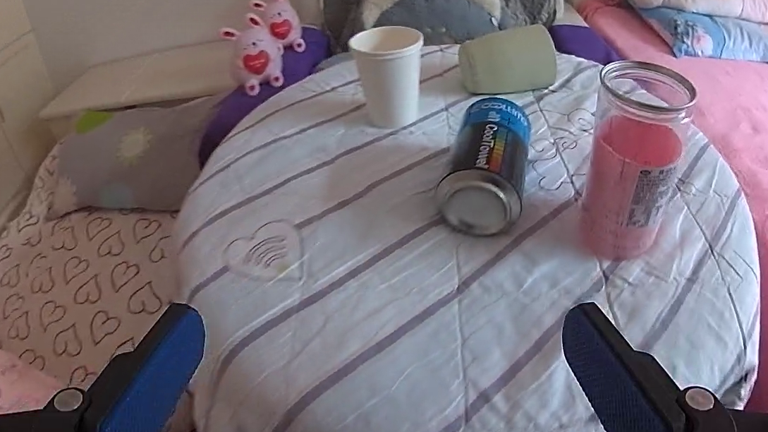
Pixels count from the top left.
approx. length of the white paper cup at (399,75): 11.0 cm
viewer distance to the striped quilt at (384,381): 24.1 cm
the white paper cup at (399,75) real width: 5.9 cm
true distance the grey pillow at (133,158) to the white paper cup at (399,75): 92.7 cm
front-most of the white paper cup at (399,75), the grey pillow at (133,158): the white paper cup
